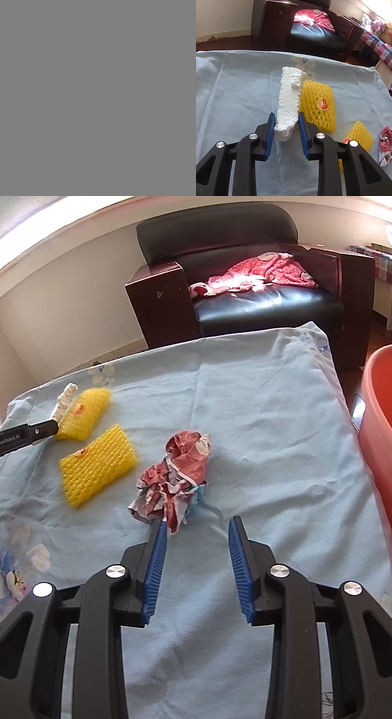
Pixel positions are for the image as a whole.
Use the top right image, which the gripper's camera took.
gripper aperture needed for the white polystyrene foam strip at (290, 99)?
2.5 centimetres

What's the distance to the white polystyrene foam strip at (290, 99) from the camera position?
12.7 centimetres

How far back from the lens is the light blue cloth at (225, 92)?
14.1 centimetres

